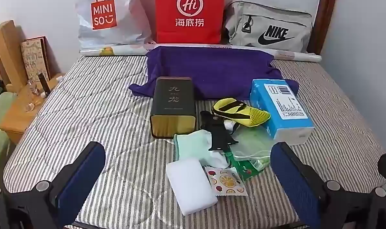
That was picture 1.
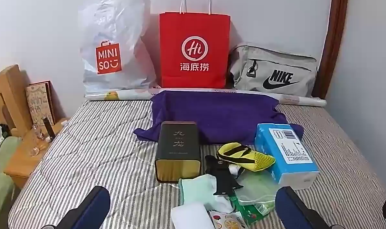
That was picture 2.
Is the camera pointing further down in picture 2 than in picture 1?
no

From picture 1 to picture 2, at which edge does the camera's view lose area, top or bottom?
bottom

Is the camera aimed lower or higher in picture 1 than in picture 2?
lower

